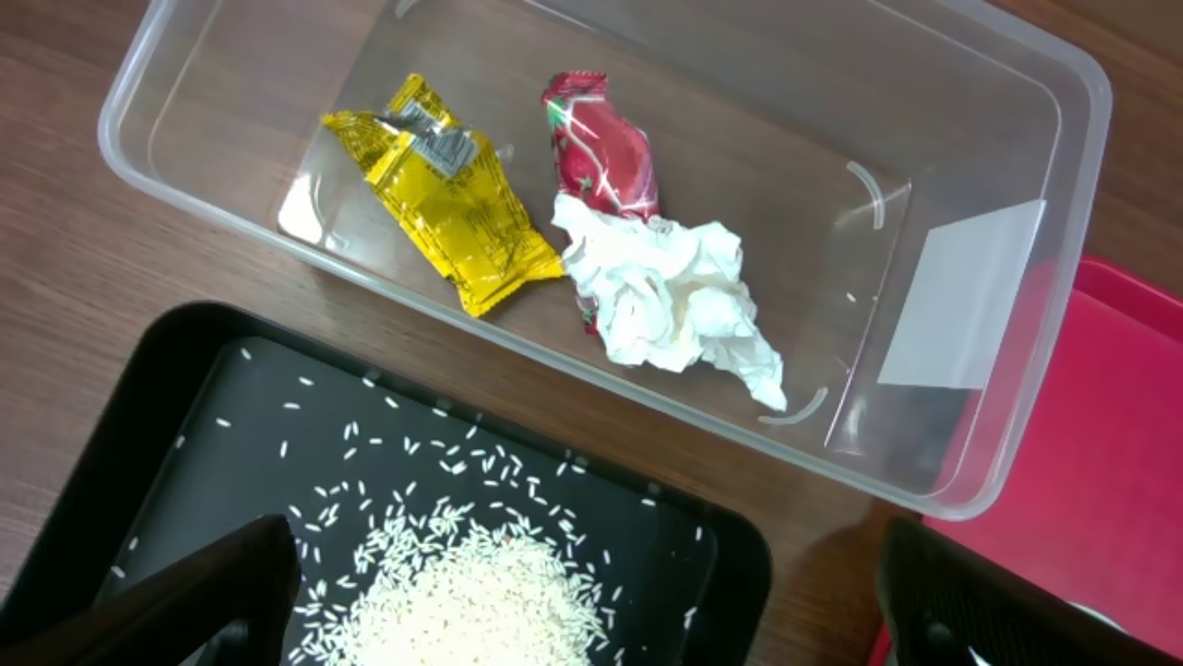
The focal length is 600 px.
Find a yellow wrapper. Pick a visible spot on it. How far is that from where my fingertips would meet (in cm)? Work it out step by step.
Where the fingertips would meet: pixel (586, 548), depth ≈ 9.5 cm
Yellow wrapper: pixel (444, 195), depth ≈ 24.3 cm
Forward = object depth − fingertip depth = 24.3 − 9.5 = 14.8 cm
Right of the fingertips ≈ -5.9 cm
Down from the fingertips ≈ -9.1 cm
Total distance = √(forward² + right² + down²) = √(14.8² + (-5.9)² + (-9.1)²) = 18.3 cm
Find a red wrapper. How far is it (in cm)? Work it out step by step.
Position in the image: (597, 139)
Edges: (557, 156), (646, 137)
Size in the image = √((646 − 557)² + (156 − 137)²) = 91 px
Actual size ≈ 4.0 cm
Distance from the camera = focal length × actual size ÷ size in the image = 600 × 4.0 ÷ 91 = 26.4 cm
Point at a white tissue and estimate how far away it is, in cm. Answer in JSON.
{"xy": [666, 296], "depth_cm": 24.5}
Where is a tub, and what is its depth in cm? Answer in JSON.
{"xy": [1036, 241], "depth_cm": 22.7}
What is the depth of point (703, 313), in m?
0.241
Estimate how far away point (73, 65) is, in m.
0.277
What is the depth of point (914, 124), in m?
0.282
